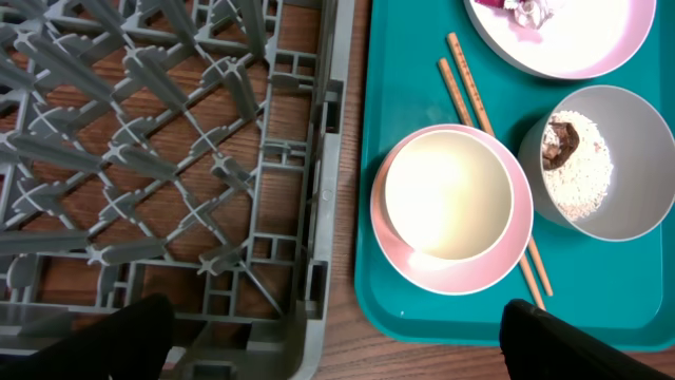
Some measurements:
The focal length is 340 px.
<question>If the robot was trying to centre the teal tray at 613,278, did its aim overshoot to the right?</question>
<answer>no</answer>
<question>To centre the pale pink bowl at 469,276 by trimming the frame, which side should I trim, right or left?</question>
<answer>left</answer>
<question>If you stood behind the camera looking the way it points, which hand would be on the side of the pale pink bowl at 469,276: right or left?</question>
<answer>right</answer>
